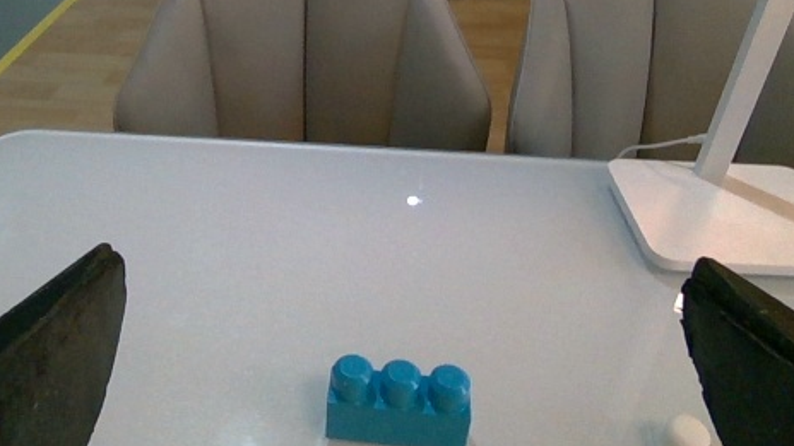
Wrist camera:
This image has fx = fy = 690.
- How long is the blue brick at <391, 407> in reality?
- It's 9.4 centimetres long.
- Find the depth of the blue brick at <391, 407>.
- Depth: 44.7 centimetres.
